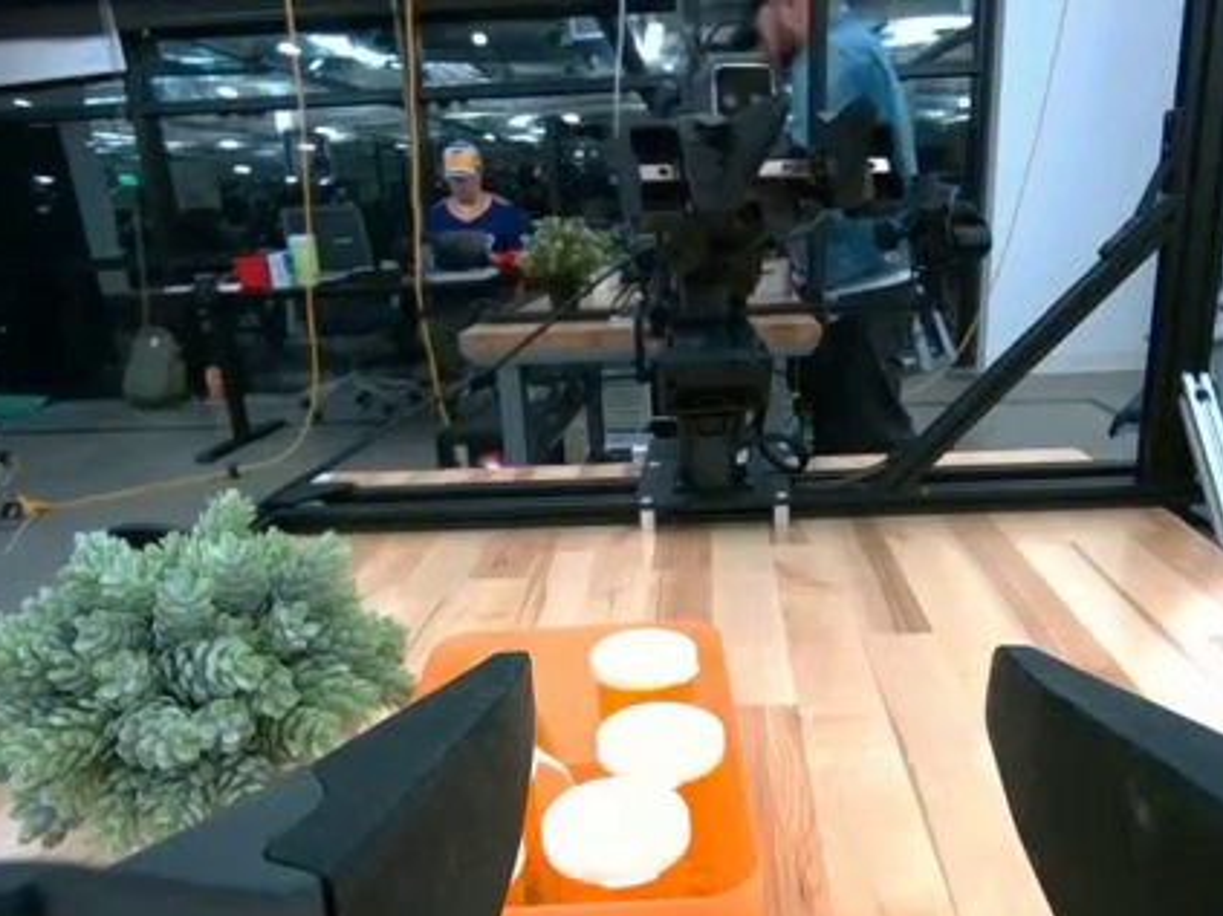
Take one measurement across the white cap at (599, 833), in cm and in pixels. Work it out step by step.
True span ≈ 4.4 cm
Opposite edges: (545, 833), (689, 833)
Apparent span = 689 − 545 = 144 px
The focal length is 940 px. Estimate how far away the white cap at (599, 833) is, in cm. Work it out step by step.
Distance from the camera = focal length × true span / apparent span = 940 × 4.4 / 144 = 28.7 cm
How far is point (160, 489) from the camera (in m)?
3.611
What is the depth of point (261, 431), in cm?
425.6
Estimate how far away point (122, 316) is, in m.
4.396
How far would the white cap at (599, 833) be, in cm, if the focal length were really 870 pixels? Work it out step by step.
Distance from the camera = focal length × true span / apparent span = 870 × 4.4 / 144 = 26.6 cm
